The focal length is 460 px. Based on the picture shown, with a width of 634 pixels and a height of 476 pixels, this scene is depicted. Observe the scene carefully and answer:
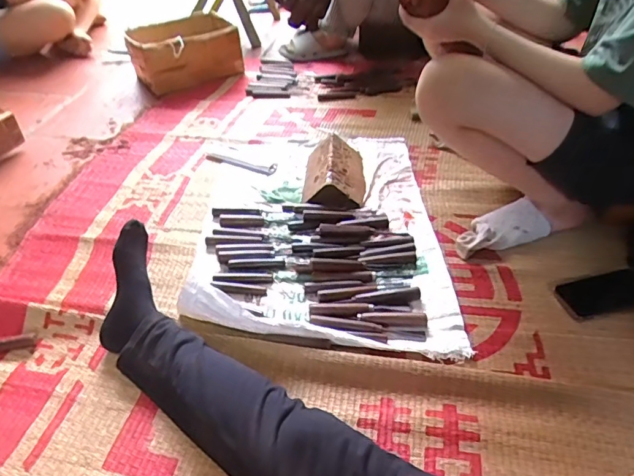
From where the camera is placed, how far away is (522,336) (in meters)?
0.737

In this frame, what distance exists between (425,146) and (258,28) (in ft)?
2.783

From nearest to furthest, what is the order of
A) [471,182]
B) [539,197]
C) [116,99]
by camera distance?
[539,197] < [471,182] < [116,99]

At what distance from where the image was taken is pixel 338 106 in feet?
4.210

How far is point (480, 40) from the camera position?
708 mm

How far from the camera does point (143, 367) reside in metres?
0.671

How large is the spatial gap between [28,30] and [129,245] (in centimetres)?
122.7

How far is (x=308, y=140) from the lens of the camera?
1.160 metres

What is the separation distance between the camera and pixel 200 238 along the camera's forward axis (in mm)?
921

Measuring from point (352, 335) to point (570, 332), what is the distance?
0.349 m

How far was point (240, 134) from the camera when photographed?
1.200 metres

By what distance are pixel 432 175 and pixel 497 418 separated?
0.573 meters

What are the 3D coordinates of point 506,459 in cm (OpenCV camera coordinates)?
(24.5, 28.6, 59.4)

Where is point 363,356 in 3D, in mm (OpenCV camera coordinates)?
(70, 178, 693)

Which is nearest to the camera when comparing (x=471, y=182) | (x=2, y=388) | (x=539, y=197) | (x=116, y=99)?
(x=2, y=388)

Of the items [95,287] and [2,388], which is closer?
[2,388]

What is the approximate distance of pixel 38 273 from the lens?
86.7 cm

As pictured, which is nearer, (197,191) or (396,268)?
(396,268)

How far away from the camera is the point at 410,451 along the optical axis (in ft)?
2.018

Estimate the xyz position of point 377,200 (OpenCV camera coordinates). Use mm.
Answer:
(130, -81, 988)

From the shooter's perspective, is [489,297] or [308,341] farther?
[489,297]

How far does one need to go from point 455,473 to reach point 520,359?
215 millimetres

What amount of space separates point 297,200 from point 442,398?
20.49 inches
